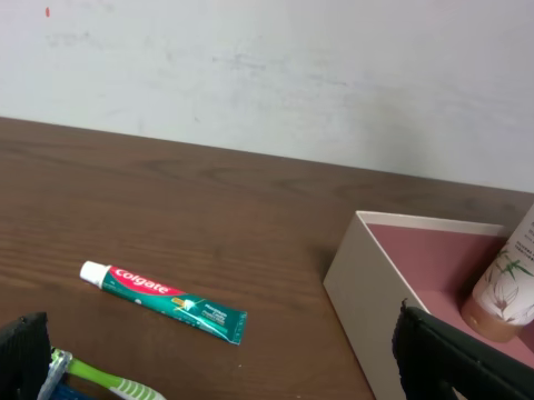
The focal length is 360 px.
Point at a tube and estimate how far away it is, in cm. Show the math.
Position in the image: (186, 307)
Edges: (80, 272), (243, 329)
Span in pixels = sqrt((243 - 80)**2 + (329 - 272)**2) = 173 px
Real span ~ 14.6 cm
Distance from the camera = focal length * real span / span in pixels = 360 * 14.6 / 173 = 30.4 cm
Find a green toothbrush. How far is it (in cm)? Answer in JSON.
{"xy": [102, 378], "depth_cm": 24.1}
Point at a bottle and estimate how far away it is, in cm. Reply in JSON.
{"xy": [522, 282], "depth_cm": 30.0}
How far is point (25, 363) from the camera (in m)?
0.083
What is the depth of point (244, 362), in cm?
27.8
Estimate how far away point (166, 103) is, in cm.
57.1
